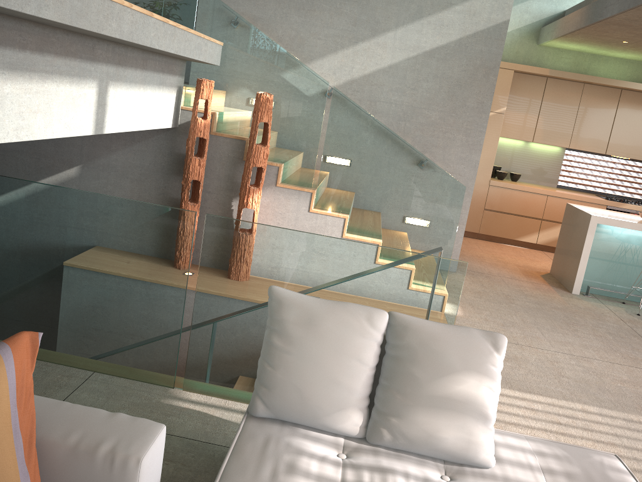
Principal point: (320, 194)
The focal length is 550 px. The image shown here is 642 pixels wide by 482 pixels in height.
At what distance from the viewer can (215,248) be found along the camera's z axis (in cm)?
283

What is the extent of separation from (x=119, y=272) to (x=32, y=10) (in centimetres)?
135

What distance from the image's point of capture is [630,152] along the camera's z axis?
8.00 meters

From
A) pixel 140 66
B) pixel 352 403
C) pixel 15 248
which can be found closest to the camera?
pixel 352 403

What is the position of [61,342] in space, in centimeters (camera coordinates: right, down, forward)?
(-141, 80, 300)

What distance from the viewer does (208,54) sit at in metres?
4.37

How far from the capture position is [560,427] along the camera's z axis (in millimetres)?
3238

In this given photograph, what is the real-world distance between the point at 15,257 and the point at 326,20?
13.4 feet

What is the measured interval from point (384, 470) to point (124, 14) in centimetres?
247

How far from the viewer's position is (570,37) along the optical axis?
23.8 ft

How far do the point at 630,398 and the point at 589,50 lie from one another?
5714mm

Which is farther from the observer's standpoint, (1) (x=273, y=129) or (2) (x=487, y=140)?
(2) (x=487, y=140)

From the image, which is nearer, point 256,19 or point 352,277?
point 352,277

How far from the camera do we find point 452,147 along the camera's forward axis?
602 cm

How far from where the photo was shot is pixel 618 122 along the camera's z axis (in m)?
7.95

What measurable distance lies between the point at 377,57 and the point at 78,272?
13.2ft

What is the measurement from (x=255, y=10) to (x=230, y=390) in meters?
4.31

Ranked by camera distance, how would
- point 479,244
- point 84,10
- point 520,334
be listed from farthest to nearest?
point 479,244 > point 520,334 > point 84,10

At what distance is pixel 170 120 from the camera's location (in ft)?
15.1

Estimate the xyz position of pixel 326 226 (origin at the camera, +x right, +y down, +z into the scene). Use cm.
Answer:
(5, 28, 484)

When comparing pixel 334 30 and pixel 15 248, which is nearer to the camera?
pixel 15 248

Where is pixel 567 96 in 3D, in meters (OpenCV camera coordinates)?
(3.54, -1.41, 7.97)

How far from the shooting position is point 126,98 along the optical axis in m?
3.75
